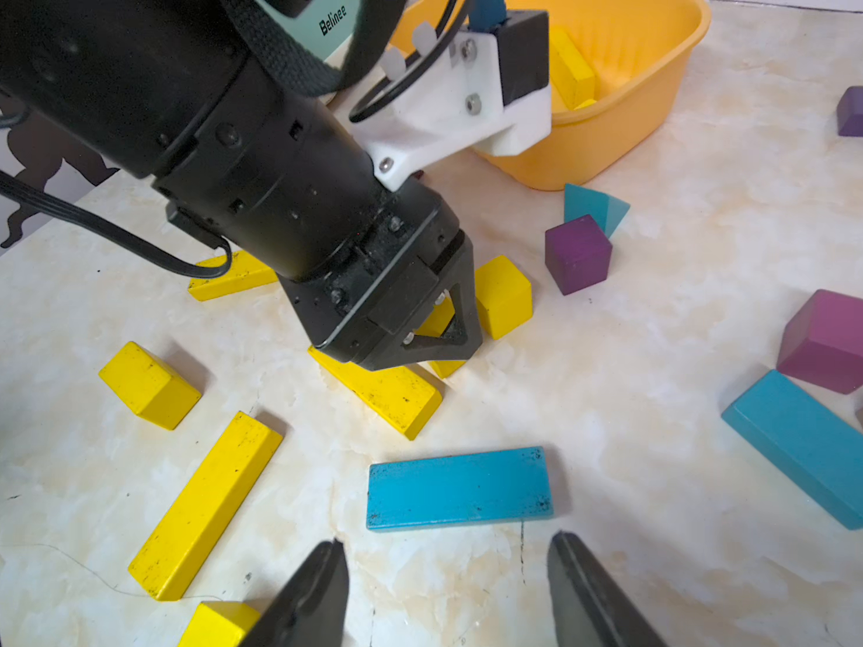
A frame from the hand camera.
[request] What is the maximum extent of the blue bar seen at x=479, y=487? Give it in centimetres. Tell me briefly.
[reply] Somewhere around 8.9 cm.
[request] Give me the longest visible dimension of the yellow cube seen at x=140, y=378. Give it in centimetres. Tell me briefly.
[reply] That's around 6.2 cm.
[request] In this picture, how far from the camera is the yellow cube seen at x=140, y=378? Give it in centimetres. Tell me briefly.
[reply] I'd say 25.5 cm.
